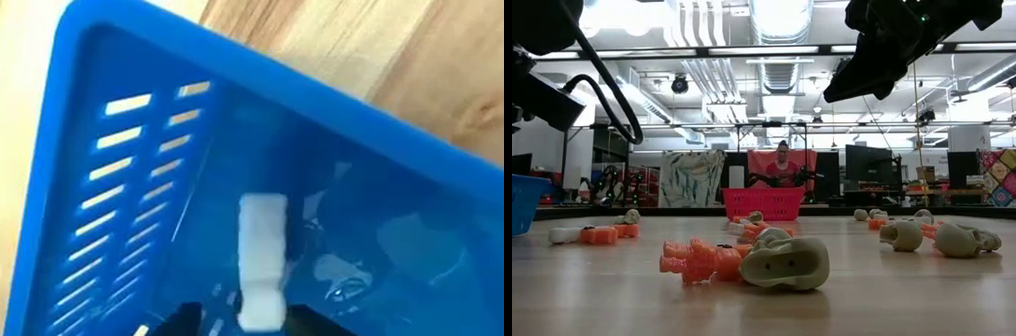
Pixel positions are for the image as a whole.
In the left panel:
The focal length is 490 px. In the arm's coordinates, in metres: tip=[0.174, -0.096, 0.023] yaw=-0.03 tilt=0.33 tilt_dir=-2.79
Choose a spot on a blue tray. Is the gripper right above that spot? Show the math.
Blue tray: at (122, 161)
Spot straight below the gripper: (262, 282)
Gap right in the image ~ -0.028 m
Gap up in the image ~ 0.035 m
Image right, in the arm's axes = (cos(yaw), sin(yaw)) = (cos(-0.03), sin(-0.03)) = (1.000, -0.030)
Image up, in the arm's axes = (-sin(yaw), cos(yaw)) = (0.030, 1.000)
Move = gap right * image right + gap up * image up = -0.028 * (1.000, -0.030) + 0.035 * (0.030, 1.000) = (-0.027, 0.036) m
Goal = tip + move = (0.174, -0.096) + (-0.027, 0.036) = (0.147, -0.060) m
Distance to move = sqrt((-0.027)**2 + 0.036**2) = 0.045 m
Lined up (within 0.02 m)? 0.045 >= 0.02, so no
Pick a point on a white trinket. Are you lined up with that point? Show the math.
White trinket: at (260, 260)
Spot straight below the gripper: (262, 282)
Gap right in the image ~ -0.001 m
Gap up in the image ~ 0.005 m
Image right, in the arm's axes = (cos(yaw), sin(yaw)) = (cos(-0.03), sin(-0.03)) = (1.000, -0.030)
Image up, in the arm's axes = (-sin(yaw), cos(yaw)) = (0.030, 1.000)
Move = gap right * image right + gap up * image up = -0.001 * (1.000, -0.030) + 0.005 * (0.030, 1.000) = (-0.001, 0.005) m
Goal = tip + move = (0.174, -0.096) + (-0.001, 0.005) = (0.173, -0.091) m
Distance to move = sqrt((-0.001)**2 + 0.005**2) = 0.005 m
Lined up (within 0.02 m)? 0.005 < 0.02, so yes
